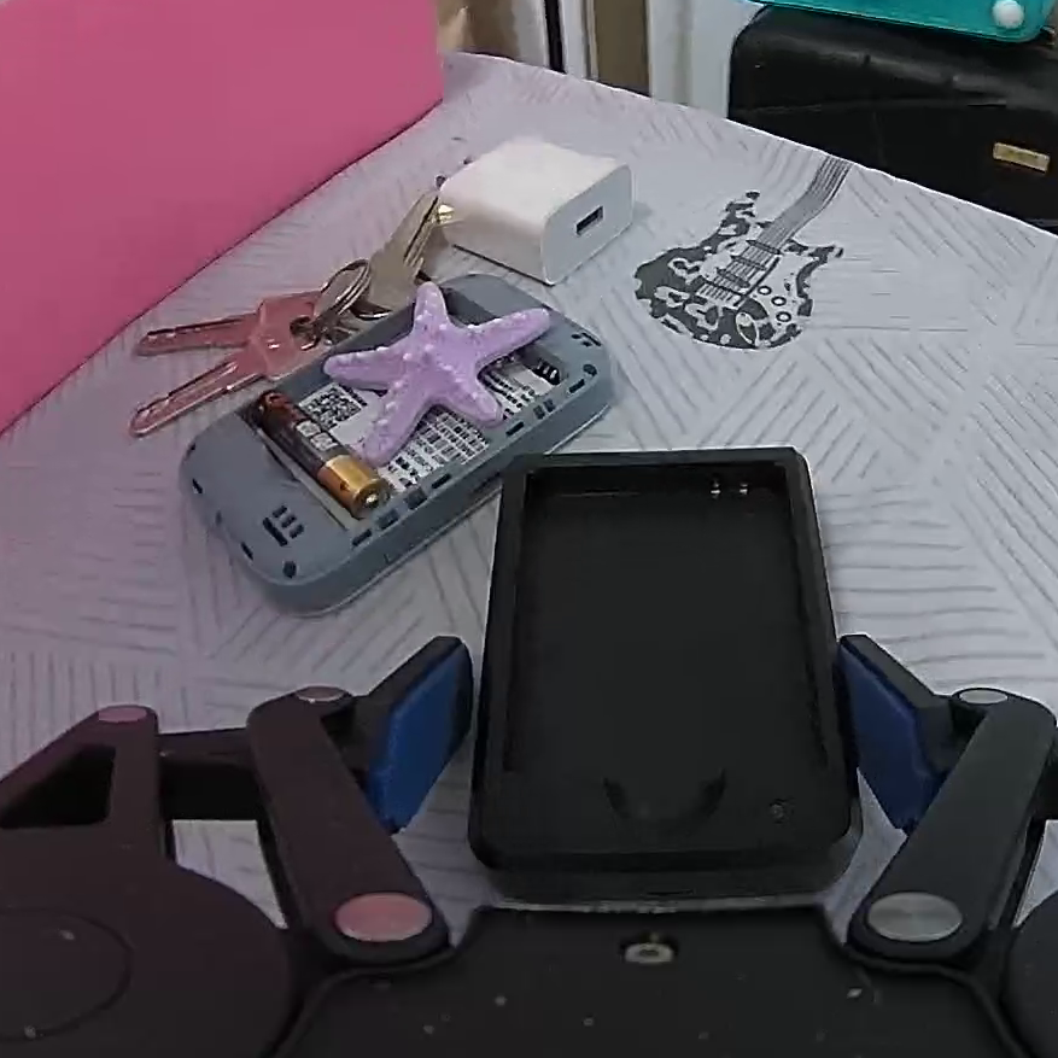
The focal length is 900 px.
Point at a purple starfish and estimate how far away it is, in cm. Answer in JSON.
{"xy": [431, 373], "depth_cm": 20.3}
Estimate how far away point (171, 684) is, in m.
0.163
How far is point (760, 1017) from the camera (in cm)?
4.9
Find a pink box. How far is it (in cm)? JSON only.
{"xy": [57, 150], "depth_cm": 19.6}
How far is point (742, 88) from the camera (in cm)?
78.3
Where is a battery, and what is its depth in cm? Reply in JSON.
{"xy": [316, 451], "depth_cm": 19.0}
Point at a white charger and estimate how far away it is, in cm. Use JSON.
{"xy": [539, 204], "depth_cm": 24.1}
